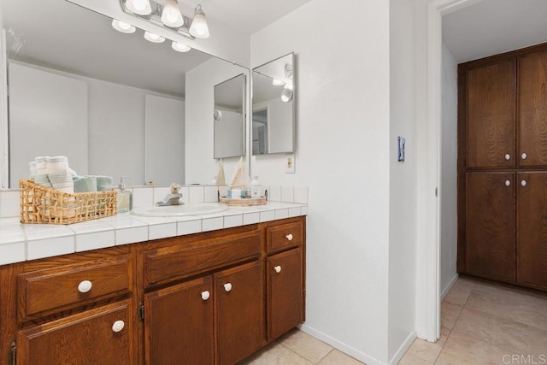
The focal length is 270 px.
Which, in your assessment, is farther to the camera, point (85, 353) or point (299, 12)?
point (299, 12)

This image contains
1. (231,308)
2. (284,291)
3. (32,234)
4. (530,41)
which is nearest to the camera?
(32,234)

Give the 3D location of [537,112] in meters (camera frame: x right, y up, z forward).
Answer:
(2.23, 0.59, 2.28)

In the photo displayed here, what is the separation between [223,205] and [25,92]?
1081 mm

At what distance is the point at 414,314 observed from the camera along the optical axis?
1716 mm

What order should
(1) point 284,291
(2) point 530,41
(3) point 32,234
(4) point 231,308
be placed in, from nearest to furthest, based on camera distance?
1. (3) point 32,234
2. (4) point 231,308
3. (1) point 284,291
4. (2) point 530,41

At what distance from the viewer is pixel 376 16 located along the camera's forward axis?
1412 mm

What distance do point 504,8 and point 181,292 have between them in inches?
106

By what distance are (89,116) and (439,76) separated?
6.57 feet

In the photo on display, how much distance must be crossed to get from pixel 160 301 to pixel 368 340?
1.11 metres

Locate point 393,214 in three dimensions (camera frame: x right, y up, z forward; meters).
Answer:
(0.64, -0.17, 1.43)

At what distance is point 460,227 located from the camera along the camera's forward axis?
2.71 meters

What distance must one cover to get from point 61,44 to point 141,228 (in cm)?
104

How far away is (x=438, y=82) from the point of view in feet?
5.43

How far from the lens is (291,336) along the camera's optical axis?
1714 millimetres

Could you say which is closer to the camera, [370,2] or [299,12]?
[370,2]

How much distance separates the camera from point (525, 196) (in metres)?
2.36

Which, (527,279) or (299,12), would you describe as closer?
(299,12)

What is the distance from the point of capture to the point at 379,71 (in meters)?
1.40

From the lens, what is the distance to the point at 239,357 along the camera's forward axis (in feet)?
4.39

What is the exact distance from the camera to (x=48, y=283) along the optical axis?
79cm

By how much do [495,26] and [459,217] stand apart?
1683 millimetres

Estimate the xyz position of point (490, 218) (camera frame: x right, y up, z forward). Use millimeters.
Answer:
(2037, -337, 2537)
